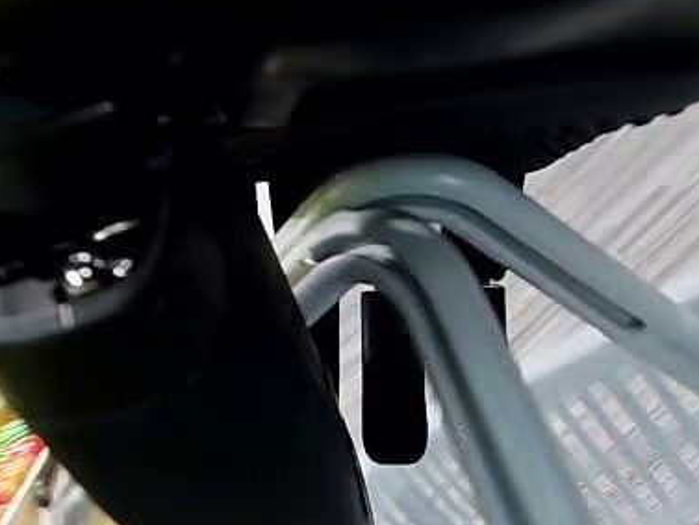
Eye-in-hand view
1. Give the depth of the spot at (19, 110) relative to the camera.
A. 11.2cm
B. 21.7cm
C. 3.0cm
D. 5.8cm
D
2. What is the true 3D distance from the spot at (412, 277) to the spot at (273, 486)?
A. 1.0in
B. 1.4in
B
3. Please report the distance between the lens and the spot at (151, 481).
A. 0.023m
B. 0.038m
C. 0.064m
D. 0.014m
C
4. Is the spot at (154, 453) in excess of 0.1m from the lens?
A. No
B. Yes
A
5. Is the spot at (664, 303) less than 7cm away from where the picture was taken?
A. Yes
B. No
B
